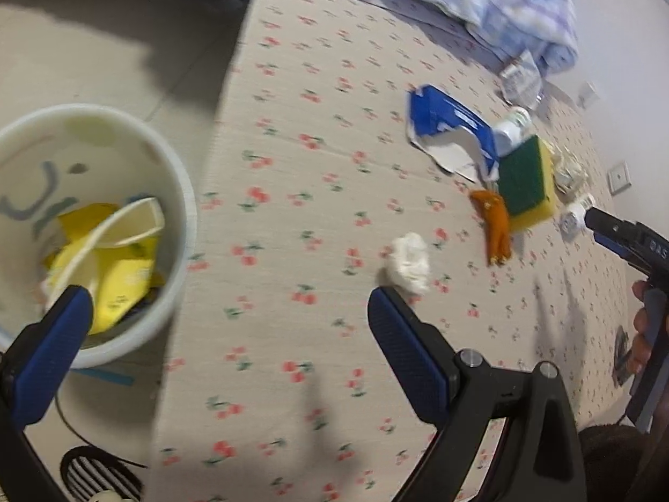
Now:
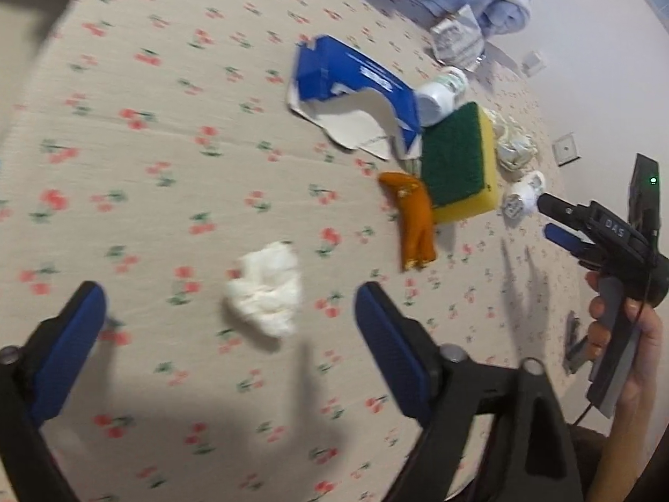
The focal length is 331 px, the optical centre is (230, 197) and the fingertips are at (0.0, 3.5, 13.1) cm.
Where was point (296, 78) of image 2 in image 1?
[412, 118]
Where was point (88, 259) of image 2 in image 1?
[287, 240]
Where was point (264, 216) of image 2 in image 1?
[400, 217]
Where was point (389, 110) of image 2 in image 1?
[476, 143]
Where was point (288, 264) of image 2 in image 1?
[422, 247]
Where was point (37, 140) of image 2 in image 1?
[238, 150]
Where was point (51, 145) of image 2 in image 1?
[250, 155]
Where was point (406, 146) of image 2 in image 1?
[488, 171]
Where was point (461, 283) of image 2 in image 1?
[529, 281]
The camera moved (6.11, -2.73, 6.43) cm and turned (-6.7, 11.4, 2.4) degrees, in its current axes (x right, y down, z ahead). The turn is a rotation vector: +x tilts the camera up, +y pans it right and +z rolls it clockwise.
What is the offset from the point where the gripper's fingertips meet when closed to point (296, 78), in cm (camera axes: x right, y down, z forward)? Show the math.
Match in image 1: (412, 118)
Lens distortion: too large to triangulate
Depth ~ 21.2 cm
Right of the camera ~ 4.6 cm
Down from the camera ~ -8.1 cm
From the fingertips = (right, down, depth) - fingertips = (4.6, -8.1, 21.2) - (0.0, 3.5, 13.1) = (4.6, -11.6, 8.1) cm
Is that point where the fingertips would close? no
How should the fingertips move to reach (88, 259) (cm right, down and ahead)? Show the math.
Match in image 1: (287, 240)
Lens distortion: too large to triangulate
Depth ~ 14.3 cm
Right of the camera ~ -6.6 cm
Down from the camera ~ 2.9 cm
From the fingertips = (right, down, depth) - fingertips = (-6.6, 2.9, 14.3) - (0.0, 3.5, 13.1) = (-6.6, -0.6, 1.2) cm
Is that point where the fingertips would close? no
